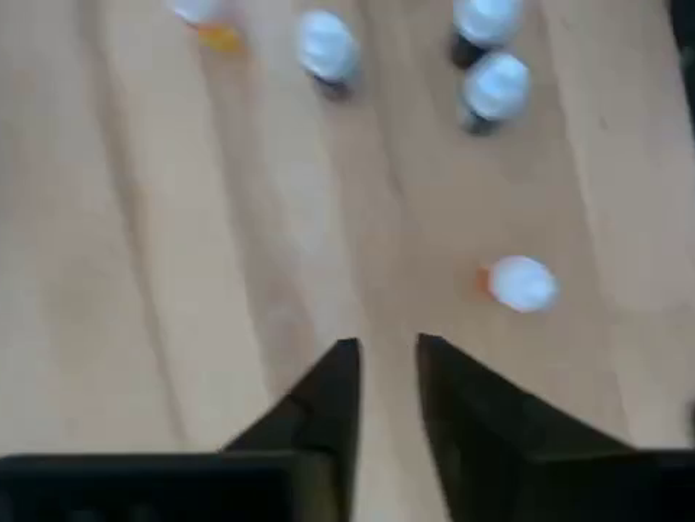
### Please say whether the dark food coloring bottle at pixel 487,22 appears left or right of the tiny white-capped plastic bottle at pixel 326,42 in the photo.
Right.

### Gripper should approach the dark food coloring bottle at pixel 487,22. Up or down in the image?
Up.

